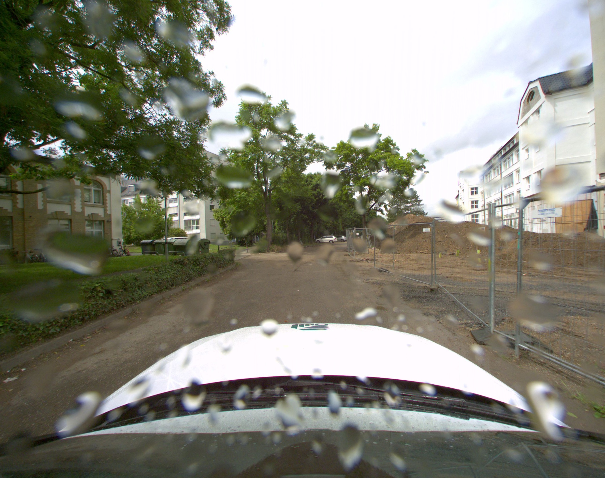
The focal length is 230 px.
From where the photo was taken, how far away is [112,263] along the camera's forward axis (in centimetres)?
1225

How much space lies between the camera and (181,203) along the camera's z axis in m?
49.5

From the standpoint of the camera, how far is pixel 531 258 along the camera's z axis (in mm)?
11159

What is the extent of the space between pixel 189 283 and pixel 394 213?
7919 cm

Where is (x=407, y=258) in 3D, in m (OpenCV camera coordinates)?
(6.18, 1.26, 13.93)

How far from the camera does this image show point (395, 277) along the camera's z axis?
833 cm

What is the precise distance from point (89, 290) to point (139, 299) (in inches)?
49.6

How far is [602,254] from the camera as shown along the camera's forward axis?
928 centimetres

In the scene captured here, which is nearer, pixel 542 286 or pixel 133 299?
pixel 133 299

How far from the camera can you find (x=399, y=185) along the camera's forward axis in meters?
17.7

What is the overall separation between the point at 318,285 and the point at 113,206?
23023 mm

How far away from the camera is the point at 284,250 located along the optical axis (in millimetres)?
22849

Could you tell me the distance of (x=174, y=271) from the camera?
21.1 ft

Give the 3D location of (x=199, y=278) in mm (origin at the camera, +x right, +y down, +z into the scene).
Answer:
(-3690, 1375, 7822)

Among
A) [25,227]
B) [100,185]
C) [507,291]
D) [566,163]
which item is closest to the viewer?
[507,291]

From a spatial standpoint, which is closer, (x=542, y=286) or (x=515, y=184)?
(x=542, y=286)

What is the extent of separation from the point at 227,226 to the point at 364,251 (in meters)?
25.1

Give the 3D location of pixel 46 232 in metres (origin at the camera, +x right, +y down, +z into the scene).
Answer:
(-19.49, -0.41, 16.97)

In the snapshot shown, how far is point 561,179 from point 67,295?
4056cm

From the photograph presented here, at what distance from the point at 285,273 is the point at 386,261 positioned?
617 cm

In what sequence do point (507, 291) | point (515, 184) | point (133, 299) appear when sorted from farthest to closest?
point (515, 184) → point (507, 291) → point (133, 299)

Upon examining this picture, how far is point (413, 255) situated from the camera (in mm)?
14644

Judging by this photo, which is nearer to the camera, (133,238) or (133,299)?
(133,299)
